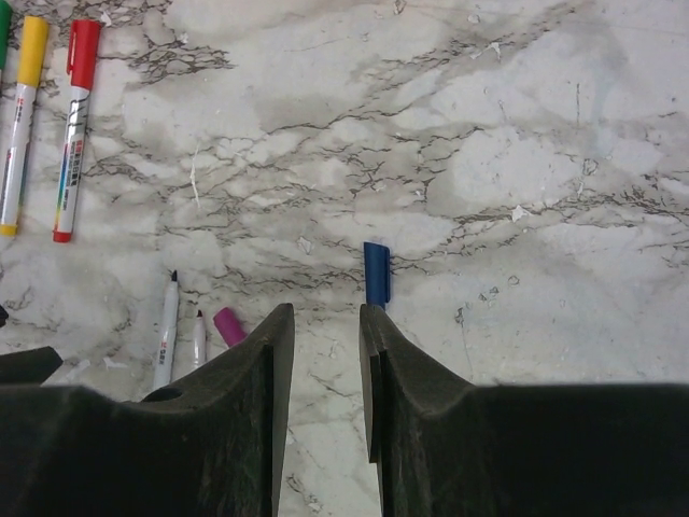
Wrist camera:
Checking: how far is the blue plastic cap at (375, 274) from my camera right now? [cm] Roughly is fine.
24 cm
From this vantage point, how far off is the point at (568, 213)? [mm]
228 mm
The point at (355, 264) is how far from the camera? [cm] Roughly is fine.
25 cm
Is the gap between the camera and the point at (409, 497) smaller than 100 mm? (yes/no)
yes
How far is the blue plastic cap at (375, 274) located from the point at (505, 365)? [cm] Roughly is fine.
9 cm
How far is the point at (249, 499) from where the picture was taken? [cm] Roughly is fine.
8 cm
